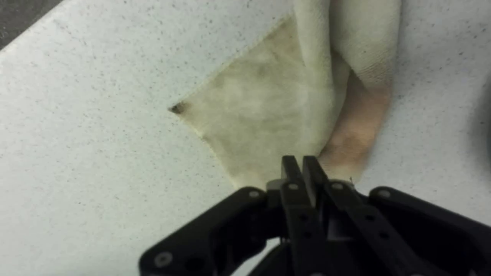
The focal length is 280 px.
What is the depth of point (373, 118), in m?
0.252
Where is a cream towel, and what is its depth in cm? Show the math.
Position in the image: (249, 111)
Opposite edges: (190, 94), (391, 94)
Span in the image = 391 - 190 = 201 px
Real span ≈ 17.4 cm
Distance = focal length · real span / span in the image = 280 · 17.4 / 201 = 24.2 cm
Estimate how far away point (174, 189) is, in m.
0.320
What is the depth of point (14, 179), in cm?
31.5
